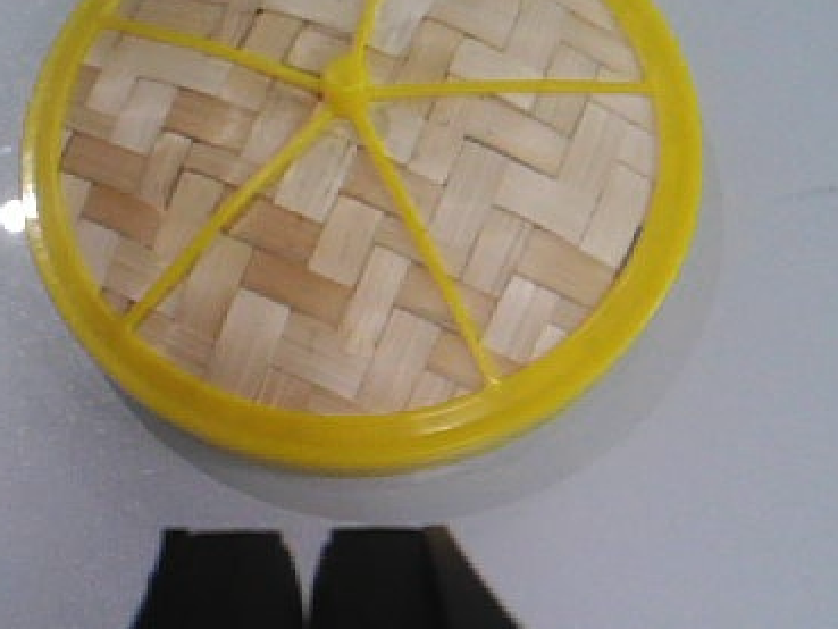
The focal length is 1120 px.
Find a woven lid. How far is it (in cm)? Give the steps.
Position in the image: (364, 139)
Edges: (26, 169), (698, 169)
Span in the image = 698 − 26 = 672 px
True span ≈ 22.0 cm
Distance = focal length × true span ÷ span in the image = 1120 × 22.0 ÷ 672 = 36.7 cm
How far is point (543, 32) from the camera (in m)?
0.370
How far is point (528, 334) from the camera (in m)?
0.338
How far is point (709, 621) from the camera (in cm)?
32.5
